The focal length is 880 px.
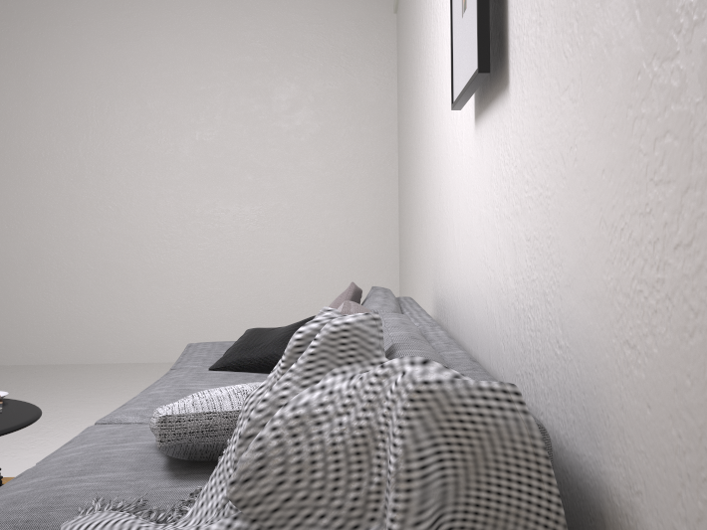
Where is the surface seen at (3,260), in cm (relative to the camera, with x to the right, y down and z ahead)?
(-288, -5, 745)

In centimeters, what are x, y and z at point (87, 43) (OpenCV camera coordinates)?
(-221, -185, 740)

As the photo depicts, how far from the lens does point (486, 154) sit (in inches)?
92.8

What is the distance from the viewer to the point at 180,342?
7457 millimetres

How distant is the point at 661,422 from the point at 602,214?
342 millimetres

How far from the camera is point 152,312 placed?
7.45 meters

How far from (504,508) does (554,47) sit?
801mm

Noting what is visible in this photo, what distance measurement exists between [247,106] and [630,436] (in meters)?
6.58

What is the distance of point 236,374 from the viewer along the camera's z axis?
3423 millimetres

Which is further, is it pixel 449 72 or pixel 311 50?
pixel 311 50

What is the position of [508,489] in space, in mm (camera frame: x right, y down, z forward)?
(211, 306, 1201)

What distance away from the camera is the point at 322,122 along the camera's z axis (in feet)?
24.3

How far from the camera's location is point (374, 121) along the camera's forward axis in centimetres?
741

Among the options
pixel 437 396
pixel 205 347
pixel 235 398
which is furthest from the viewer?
pixel 205 347

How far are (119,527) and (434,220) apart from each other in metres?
2.63

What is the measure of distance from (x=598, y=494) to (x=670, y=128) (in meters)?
0.59

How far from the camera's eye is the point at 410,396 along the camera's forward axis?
1.21 metres

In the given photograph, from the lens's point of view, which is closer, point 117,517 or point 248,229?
point 117,517

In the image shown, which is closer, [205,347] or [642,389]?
[642,389]

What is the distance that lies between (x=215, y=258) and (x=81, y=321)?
1221mm

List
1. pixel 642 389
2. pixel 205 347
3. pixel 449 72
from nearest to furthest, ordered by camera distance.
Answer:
pixel 642 389 < pixel 449 72 < pixel 205 347

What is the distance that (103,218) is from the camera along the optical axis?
7436 mm

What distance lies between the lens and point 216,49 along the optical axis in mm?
7399
